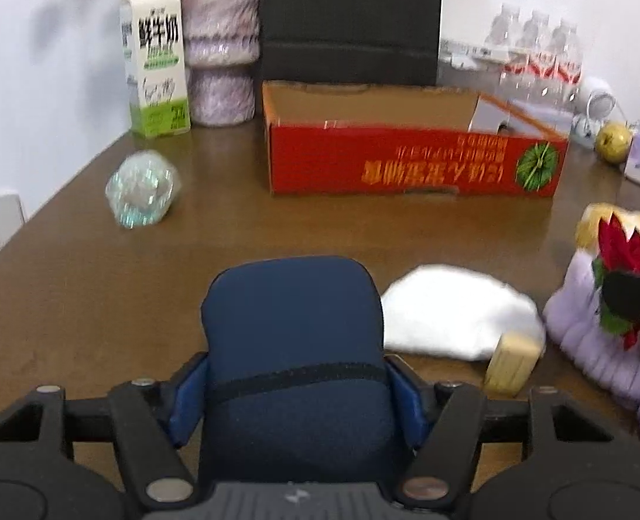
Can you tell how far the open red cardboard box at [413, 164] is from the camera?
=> roughly 41 cm
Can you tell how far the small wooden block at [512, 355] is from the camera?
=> roughly 20 cm
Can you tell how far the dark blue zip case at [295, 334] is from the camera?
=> roughly 14 cm
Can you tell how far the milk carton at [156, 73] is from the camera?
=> roughly 53 cm
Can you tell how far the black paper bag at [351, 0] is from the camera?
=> roughly 54 cm
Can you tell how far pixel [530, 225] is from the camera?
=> roughly 39 cm
